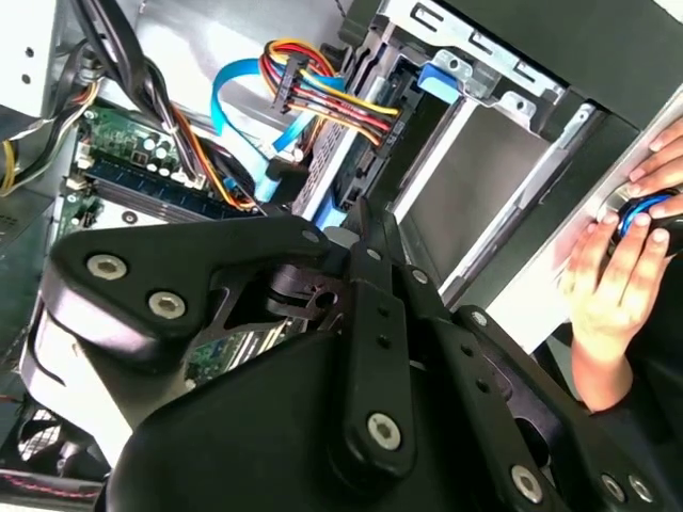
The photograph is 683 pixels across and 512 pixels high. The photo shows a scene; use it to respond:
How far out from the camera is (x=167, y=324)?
0.220 feet

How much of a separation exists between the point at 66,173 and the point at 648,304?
20.16 inches

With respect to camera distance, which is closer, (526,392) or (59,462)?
(526,392)

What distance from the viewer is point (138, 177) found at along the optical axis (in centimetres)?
31.3

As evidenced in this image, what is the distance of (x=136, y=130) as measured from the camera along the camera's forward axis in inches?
12.14

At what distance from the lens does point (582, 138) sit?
7.00 inches

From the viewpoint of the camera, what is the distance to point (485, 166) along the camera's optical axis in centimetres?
26.2

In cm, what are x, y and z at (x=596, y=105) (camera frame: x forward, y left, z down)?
(17.1, -10.5, -6.1)

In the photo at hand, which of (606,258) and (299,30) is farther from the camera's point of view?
(606,258)

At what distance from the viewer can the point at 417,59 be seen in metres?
0.170

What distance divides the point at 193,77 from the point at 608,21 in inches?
10.31

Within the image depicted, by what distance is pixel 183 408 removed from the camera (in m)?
0.061

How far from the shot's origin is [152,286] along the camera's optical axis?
0.072 metres

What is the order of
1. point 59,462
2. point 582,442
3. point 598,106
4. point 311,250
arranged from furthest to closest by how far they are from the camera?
point 59,462, point 598,106, point 311,250, point 582,442

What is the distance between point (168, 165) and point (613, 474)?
0.319 m

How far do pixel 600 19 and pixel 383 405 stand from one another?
0.162 metres

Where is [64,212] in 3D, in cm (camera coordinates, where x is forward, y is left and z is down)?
(33.9, 22.3, -3.3)

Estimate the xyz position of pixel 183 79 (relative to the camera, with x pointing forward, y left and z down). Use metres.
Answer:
(0.308, 0.115, -0.128)

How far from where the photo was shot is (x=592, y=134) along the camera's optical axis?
0.573 feet

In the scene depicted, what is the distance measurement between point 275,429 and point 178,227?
4.8cm

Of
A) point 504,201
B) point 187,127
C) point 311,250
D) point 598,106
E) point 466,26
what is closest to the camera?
point 311,250

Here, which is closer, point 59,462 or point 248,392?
point 248,392

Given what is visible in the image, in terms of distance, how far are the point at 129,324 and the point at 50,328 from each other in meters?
0.016
